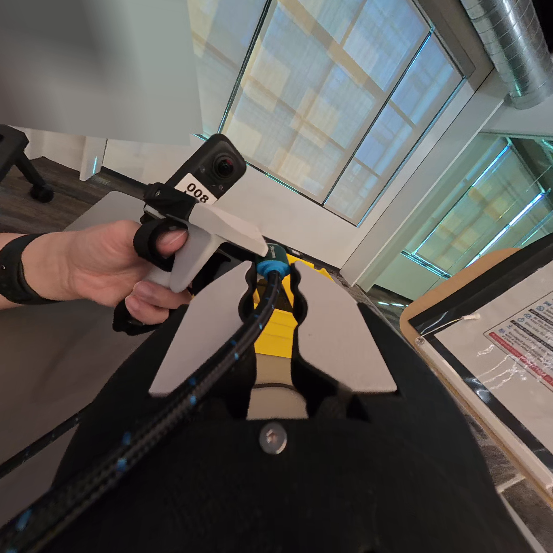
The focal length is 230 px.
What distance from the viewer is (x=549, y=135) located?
220.3 centimetres

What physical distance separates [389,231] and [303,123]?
1.822 metres

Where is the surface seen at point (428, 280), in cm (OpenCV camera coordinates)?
(301.9, 7.7, 460.2)

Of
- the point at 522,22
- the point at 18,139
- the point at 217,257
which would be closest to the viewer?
the point at 217,257

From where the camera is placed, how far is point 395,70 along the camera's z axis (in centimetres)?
254.8

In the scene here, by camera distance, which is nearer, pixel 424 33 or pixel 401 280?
pixel 424 33

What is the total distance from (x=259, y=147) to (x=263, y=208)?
27.07 inches

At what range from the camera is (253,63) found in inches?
87.25

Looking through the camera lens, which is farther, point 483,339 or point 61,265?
point 483,339

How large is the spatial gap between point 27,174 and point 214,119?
165.1cm

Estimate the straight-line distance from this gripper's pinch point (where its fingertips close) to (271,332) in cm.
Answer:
21.3

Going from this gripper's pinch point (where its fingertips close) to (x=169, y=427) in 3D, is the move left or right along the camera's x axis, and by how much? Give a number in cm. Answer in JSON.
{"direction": "left", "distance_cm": 2.4}

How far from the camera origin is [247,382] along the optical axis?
0.244ft

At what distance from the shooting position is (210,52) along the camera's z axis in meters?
2.099

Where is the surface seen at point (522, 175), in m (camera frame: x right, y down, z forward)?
(4.003, -1.641, 3.783)

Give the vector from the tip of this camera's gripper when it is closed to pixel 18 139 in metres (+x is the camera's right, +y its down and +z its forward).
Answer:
(-1.163, -0.611, 0.902)

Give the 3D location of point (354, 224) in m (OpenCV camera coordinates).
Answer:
(1.191, -0.784, 3.520)

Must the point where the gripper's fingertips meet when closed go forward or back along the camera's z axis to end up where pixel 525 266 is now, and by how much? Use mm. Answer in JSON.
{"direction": "forward", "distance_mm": 210}

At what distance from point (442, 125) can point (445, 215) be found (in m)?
1.482

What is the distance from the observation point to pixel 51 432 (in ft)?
0.585

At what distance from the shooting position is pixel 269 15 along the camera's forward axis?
2067mm

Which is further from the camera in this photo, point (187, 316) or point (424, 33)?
point (424, 33)

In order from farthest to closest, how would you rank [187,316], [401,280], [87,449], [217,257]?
1. [401,280]
2. [217,257]
3. [187,316]
4. [87,449]

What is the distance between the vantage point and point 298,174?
2890 millimetres

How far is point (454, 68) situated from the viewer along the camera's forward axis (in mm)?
2682

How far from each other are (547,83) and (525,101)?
170 mm

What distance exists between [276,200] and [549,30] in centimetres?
319.2
